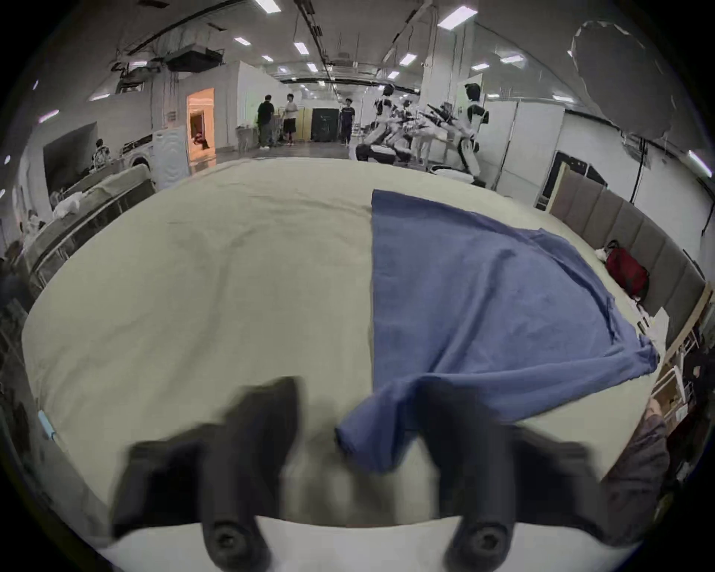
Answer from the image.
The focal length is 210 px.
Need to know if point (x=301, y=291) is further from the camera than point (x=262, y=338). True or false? True.
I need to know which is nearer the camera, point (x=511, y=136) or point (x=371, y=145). Point (x=511, y=136) is nearer the lens.
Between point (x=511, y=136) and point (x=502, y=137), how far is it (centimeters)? Looks like 21cm.
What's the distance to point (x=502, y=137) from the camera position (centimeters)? Roughly 230cm from the viewpoint.
